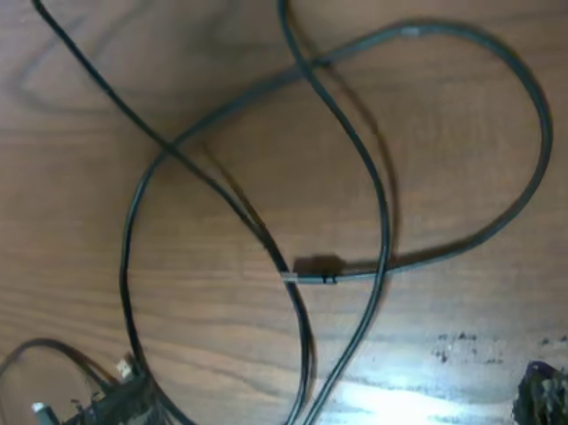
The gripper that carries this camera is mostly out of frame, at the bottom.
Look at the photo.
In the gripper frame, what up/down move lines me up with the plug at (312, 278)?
Down by 0.064 metres.
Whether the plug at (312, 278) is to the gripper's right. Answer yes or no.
No.
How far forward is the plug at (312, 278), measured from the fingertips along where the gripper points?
0.179 metres.
